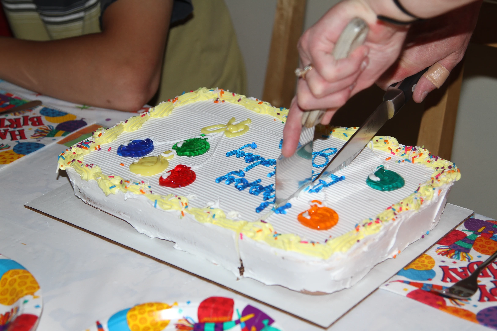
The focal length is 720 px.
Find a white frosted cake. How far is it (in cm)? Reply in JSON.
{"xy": [234, 186], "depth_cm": 75.4}
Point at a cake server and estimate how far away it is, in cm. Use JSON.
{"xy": [303, 155], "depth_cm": 73.3}
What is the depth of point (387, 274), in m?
0.708
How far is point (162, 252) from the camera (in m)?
0.735
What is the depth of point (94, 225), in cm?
77.2
